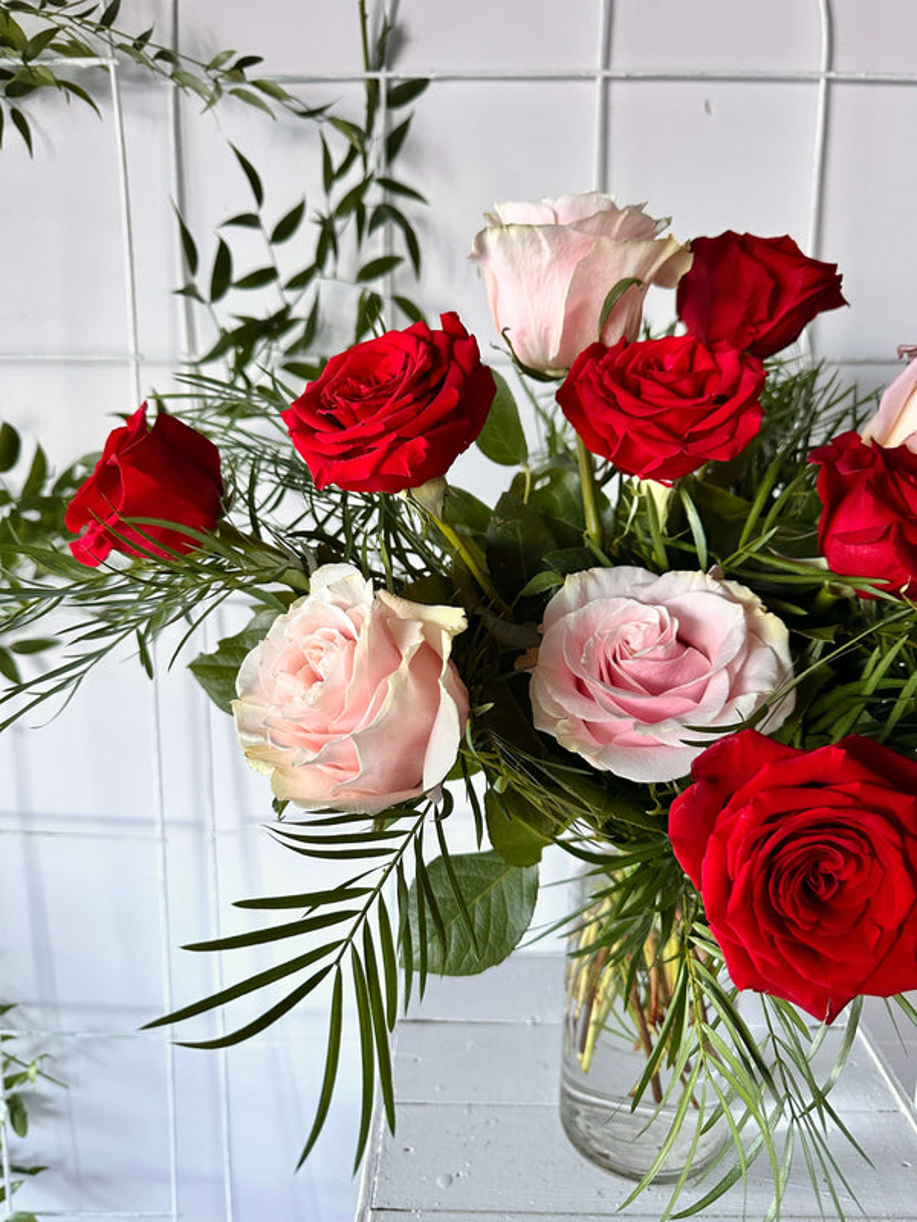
How much distance separates the camera from the red rose located at (393, 410)?
approx. 63.9 centimetres
Judging by depth only, is the surface at (520, 31) nearer to the viewer than the rose bud located at (570, 274)? Reply YES or NO.
NO
What depth does the camera see the glass vase located at (631, 1062) at?
approx. 81.1 centimetres
What's the camera depth reading for the dark green leaf located at (329, 1066)?
approx. 63.6 centimetres
